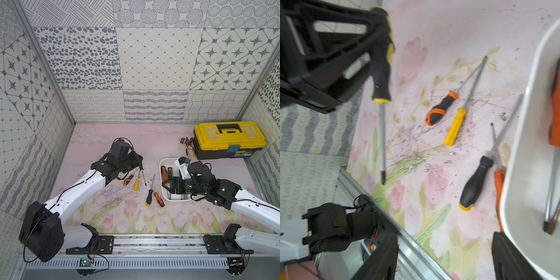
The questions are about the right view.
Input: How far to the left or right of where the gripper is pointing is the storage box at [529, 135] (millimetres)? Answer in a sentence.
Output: To be in line with the storage box at [529, 135], the fingertips should slide 100 mm right.
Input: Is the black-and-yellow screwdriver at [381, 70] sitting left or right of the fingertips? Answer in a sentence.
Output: Relative to the end effector, the black-and-yellow screwdriver at [381, 70] falls on the left.
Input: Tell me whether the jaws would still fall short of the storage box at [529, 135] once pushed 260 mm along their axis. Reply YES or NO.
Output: NO.
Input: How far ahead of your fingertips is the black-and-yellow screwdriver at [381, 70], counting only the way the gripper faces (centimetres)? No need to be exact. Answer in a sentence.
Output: The approach depth from the fingertips to the black-and-yellow screwdriver at [381, 70] is about 11 cm.
